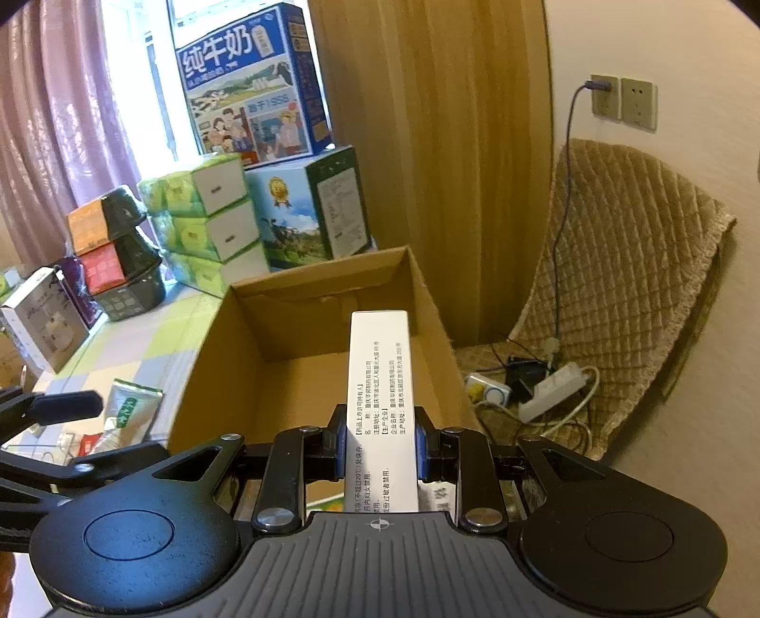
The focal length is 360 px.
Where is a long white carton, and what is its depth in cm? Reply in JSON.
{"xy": [381, 458], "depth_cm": 11.1}
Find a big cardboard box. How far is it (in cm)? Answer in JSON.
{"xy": [270, 370], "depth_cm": 45.4}
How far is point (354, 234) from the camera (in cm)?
62.6
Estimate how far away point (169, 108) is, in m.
1.401
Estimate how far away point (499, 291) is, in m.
0.931
